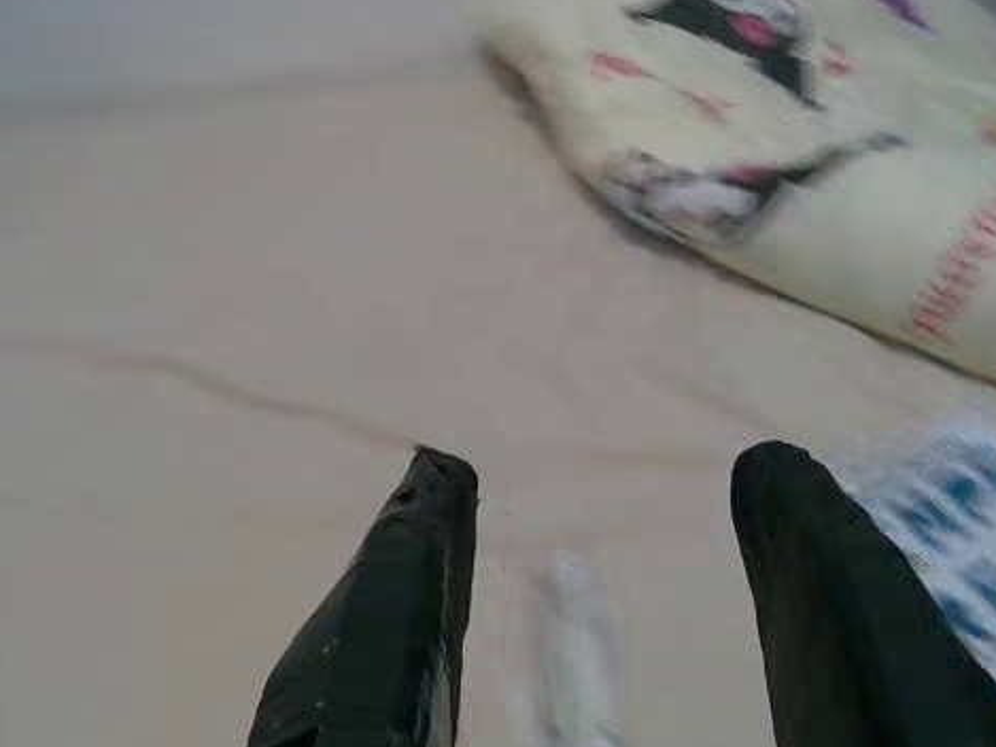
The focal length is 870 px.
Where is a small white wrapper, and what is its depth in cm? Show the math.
Location: (574, 680)
Opposite edges: (534, 682), (614, 673)
Size in the image = √((614 − 534)² + (682 − 673)²) = 81 px
Real size ≈ 4.6 cm
Distance from the camera = focal length × real size / size in the image = 870 × 4.6 / 81 = 49.4 cm
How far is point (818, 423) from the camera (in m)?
0.642
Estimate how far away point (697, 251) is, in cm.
78.0
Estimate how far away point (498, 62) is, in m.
1.012
